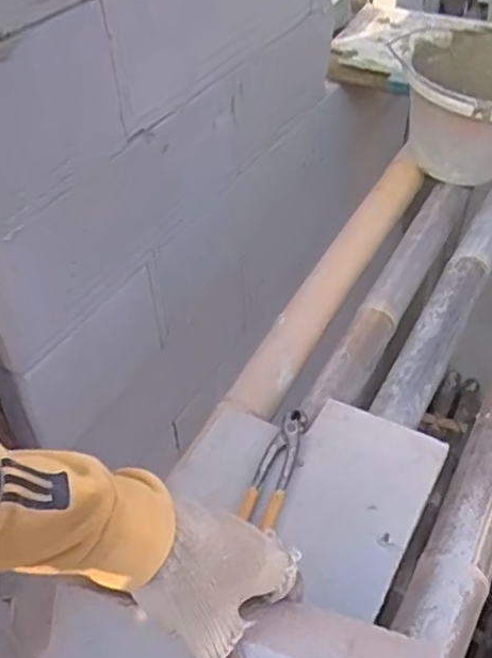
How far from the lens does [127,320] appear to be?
113.8cm

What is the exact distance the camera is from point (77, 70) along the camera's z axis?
0.835 m

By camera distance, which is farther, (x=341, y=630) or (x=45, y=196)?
(x=45, y=196)

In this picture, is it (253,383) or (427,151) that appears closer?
(253,383)

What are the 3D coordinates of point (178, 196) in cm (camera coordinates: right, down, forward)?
(-10.9, -21.4, 114.8)

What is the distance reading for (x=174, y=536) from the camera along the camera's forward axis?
401 mm

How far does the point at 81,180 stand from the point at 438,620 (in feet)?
2.197

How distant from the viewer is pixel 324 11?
4.450 ft

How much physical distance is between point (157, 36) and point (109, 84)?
4.07 inches

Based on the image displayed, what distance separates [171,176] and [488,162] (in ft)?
1.609

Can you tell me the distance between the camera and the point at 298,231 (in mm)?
1532

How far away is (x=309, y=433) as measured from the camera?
0.755m

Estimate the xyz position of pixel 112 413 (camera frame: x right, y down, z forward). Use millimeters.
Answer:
(-228, 145, 1186)

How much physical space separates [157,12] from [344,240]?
389mm

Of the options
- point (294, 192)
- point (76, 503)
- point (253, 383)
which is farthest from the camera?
point (294, 192)

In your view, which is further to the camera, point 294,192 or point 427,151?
point 294,192

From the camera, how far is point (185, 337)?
1.318 meters

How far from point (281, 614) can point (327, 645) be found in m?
0.046

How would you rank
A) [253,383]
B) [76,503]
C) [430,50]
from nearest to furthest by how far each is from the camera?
[76,503]
[253,383]
[430,50]

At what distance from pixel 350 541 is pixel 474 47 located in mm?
819

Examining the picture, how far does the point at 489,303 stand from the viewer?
2.205 metres

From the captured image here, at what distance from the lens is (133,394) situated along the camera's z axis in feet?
4.034

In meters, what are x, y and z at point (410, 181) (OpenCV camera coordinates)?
(0.263, -0.233, 1.091)
